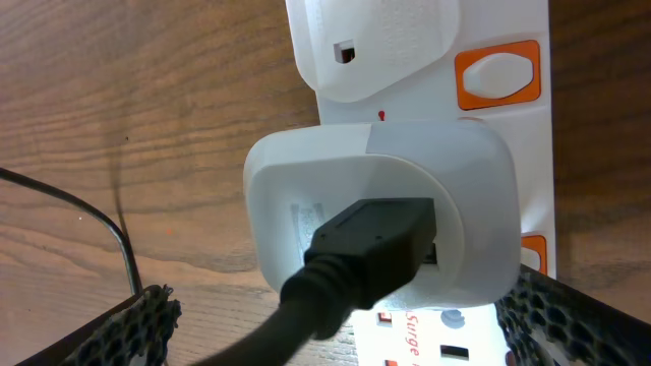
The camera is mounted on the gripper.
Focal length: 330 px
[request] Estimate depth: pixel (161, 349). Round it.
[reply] 4 inches.
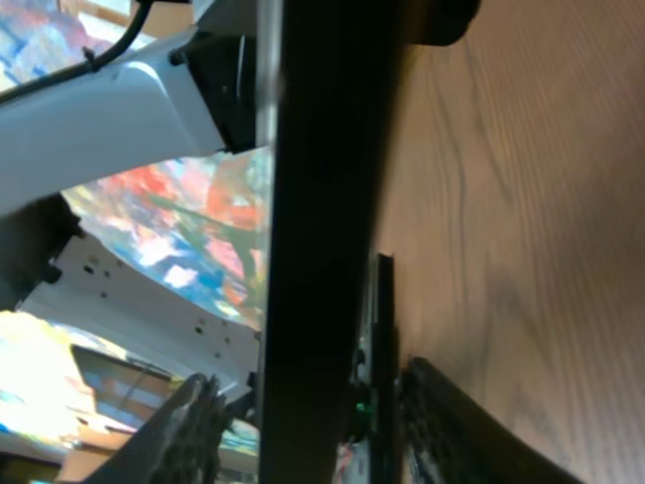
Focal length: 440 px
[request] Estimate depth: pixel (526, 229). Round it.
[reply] 14 inches.
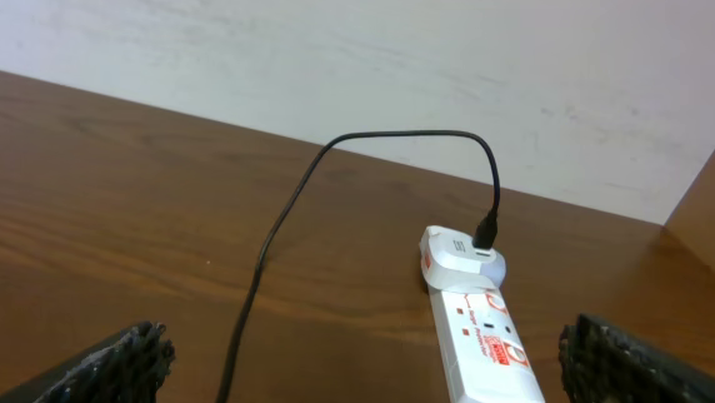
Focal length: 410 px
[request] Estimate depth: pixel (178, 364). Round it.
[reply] 10 inches.
